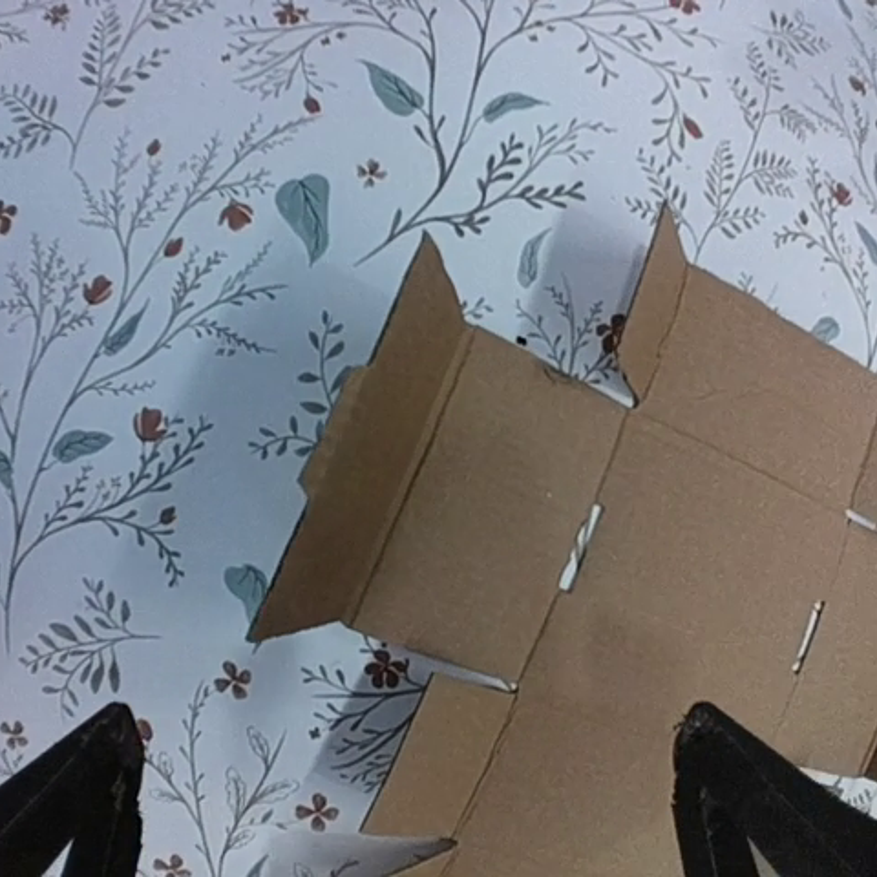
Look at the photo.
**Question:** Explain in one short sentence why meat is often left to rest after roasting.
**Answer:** Resting helps the meat keep its juices when it is cut.

**Question:** How far off is the box at (687,530) from whoever took this picture?
**Answer:** 0.198 meters

**Question:** For alignment with the box at (687,530), what lateral step should the arm take?
**Answer:** right by 0.096 meters

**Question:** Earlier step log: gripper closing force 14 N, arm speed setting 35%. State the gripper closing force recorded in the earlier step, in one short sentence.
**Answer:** The recorded gripper closing force was 14 N.

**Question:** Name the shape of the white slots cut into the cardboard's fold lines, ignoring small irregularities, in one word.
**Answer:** Rectangular

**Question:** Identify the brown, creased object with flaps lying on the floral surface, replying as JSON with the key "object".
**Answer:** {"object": "unfolded cardboard box"}

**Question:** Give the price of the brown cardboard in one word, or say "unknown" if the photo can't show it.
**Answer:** Unknown

